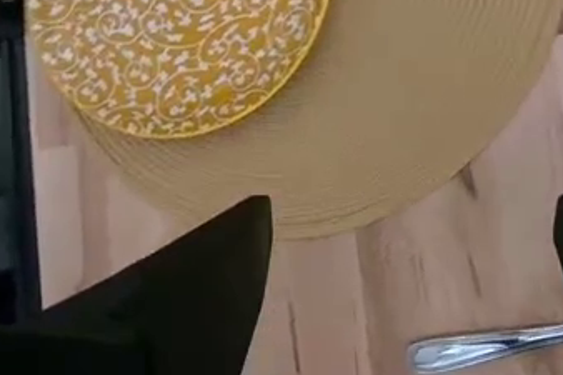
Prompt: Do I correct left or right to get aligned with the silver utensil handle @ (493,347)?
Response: right

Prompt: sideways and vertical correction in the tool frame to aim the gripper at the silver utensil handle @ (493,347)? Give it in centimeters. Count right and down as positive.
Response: (6.6, 17.9)

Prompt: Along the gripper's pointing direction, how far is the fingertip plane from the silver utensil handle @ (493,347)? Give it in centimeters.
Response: 15.4

